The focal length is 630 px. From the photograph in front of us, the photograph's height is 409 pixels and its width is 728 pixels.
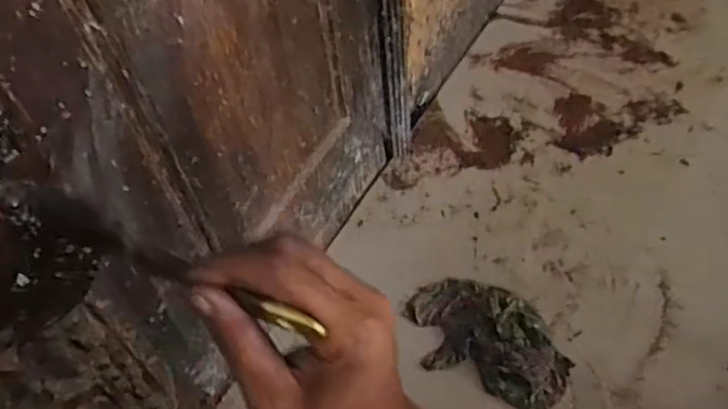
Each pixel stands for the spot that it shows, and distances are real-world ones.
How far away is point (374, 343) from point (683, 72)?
1.224 meters

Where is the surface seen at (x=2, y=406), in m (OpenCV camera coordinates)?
(-0.235, 0.132, 0.417)

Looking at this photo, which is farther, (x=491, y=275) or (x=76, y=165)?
(x=491, y=275)

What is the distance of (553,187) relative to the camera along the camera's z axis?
110.2cm

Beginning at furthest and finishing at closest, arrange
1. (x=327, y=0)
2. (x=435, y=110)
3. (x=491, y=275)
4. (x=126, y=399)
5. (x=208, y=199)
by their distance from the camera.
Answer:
(x=435, y=110) > (x=491, y=275) > (x=327, y=0) > (x=208, y=199) > (x=126, y=399)

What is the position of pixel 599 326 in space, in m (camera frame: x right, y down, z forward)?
(0.356, 0.185, 0.946)

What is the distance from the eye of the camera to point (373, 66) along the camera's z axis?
3.258ft

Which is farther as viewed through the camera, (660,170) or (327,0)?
(660,170)

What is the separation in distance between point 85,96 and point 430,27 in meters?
0.739

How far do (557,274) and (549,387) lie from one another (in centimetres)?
19.5

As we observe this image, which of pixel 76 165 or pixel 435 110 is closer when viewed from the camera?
pixel 76 165

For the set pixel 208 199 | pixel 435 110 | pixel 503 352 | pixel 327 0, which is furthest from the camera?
pixel 435 110

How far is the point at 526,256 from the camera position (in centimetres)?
104.4

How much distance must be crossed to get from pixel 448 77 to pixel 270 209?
586 mm

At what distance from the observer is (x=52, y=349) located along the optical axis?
43.6cm

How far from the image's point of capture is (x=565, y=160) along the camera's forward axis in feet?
3.729

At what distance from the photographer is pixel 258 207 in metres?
0.843

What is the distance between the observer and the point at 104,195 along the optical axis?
59.9 centimetres

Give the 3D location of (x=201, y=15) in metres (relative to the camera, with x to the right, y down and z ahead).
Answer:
(-0.158, -0.184, 0.617)

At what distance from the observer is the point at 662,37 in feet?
4.339

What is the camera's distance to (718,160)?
44.28 inches

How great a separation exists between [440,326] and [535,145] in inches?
16.29

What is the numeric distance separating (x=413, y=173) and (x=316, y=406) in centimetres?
89.0
